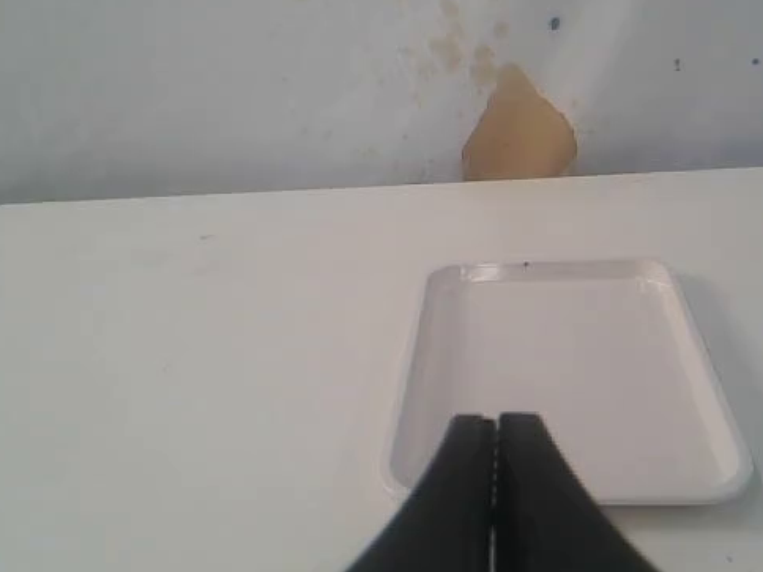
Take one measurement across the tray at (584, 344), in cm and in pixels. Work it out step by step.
True size ≈ 17.3 cm
Opposite edges: (404, 382), (718, 382)
Size in the image = 718 - 404 = 314 px
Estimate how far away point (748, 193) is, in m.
0.66
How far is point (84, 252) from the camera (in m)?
0.63
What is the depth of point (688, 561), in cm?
33.4
